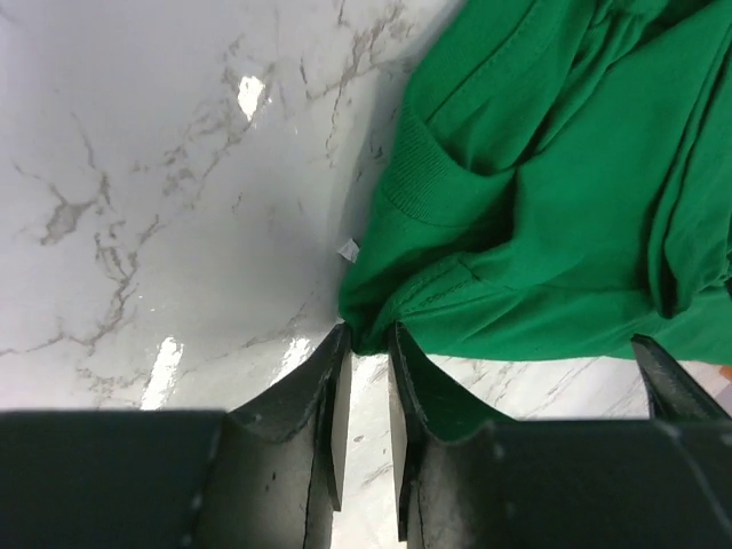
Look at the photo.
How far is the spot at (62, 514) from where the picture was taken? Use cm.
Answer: 3.0 centimeters.
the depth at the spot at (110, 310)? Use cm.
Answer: 10.9 centimeters.
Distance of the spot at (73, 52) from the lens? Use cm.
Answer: 7.7 centimeters.
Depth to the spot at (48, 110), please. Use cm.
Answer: 8.0 centimeters.
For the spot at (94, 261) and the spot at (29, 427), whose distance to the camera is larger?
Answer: The spot at (94, 261).
